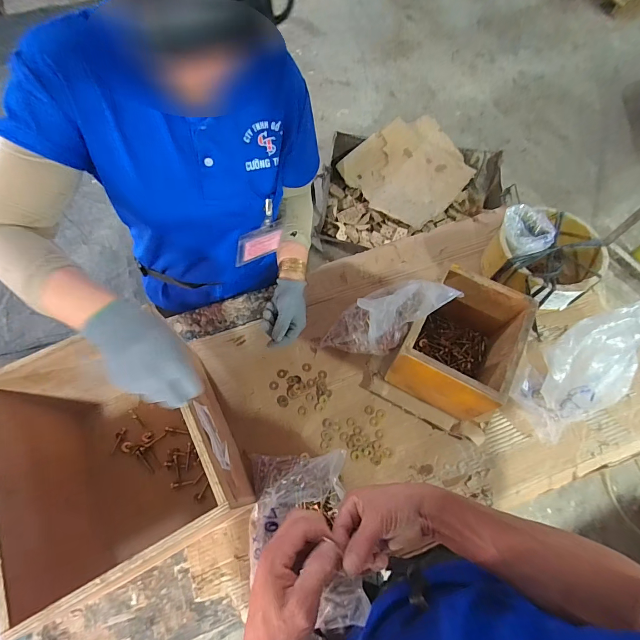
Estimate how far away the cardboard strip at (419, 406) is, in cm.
69.7
